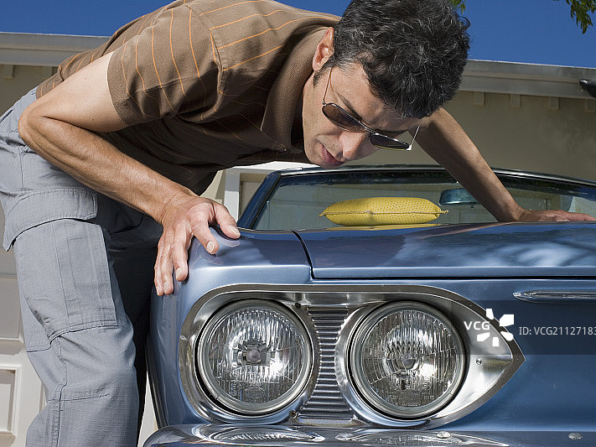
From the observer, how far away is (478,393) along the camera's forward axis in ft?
3.58

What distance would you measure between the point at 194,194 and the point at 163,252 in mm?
229

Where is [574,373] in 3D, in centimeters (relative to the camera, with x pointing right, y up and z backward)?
(48, -26, -105)

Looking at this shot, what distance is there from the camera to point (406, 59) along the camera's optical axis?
52.8 inches

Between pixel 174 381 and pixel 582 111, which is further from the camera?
pixel 582 111

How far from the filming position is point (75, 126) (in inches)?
57.4

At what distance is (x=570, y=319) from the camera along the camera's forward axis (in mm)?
1046

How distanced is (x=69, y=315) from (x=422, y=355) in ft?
2.53

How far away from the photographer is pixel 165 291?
3.91 ft

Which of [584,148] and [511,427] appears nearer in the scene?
[511,427]

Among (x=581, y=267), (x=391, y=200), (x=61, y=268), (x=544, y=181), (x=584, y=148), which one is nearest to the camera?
(x=581, y=267)

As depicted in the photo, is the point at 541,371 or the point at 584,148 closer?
the point at 541,371

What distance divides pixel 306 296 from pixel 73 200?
74 centimetres

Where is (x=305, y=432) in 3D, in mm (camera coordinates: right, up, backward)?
(13, -360, -1048)

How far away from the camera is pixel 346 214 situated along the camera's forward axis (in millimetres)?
1825

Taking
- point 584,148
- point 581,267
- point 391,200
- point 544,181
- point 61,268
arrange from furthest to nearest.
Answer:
point 584,148, point 544,181, point 391,200, point 61,268, point 581,267

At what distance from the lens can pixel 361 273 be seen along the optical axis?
3.52 ft

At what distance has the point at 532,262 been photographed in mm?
1058

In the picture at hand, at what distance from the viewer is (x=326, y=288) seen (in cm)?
108

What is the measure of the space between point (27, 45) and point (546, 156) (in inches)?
203

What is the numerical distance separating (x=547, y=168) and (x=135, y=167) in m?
5.55

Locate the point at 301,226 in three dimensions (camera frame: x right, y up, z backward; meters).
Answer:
(0.01, -0.01, -2.50)

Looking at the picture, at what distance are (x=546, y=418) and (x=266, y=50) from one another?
1001mm
